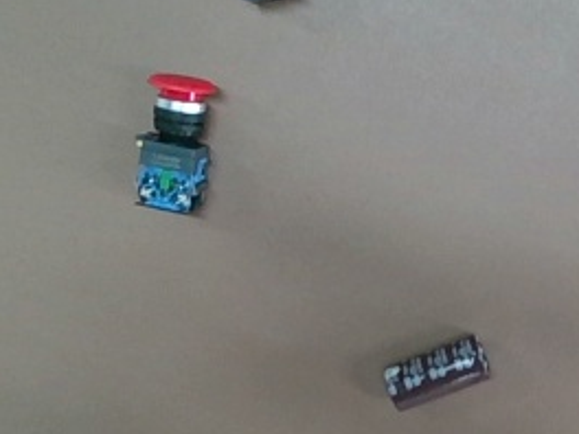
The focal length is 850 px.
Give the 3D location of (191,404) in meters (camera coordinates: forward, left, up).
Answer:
(0.569, 0.063, -0.124)

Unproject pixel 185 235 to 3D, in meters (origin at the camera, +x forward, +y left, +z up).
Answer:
(0.552, 0.063, -0.012)

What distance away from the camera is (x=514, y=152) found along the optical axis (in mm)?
502

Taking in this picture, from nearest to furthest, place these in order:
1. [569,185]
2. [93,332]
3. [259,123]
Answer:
[569,185]
[259,123]
[93,332]

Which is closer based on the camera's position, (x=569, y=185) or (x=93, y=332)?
(x=569, y=185)

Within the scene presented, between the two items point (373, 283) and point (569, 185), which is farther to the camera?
point (373, 283)

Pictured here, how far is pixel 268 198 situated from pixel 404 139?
3.63 inches

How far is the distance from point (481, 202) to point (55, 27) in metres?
0.279

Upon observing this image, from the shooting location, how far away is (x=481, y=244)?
0.515 meters

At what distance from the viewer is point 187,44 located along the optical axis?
0.533 m

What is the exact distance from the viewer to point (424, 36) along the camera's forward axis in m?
0.503

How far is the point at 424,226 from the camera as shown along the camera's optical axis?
1.707ft

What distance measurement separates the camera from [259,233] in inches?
21.33

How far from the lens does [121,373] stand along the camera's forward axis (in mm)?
575

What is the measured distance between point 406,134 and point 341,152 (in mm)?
42

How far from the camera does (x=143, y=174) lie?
520 mm

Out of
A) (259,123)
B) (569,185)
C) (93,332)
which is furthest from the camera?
(93,332)

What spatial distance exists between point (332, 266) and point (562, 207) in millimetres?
147

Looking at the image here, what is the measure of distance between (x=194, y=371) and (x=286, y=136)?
165 mm

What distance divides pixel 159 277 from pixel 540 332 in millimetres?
245

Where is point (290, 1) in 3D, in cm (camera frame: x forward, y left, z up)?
(51.6, -0.2, 12.7)

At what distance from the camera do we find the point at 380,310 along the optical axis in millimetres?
534

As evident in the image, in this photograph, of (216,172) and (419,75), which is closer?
(419,75)
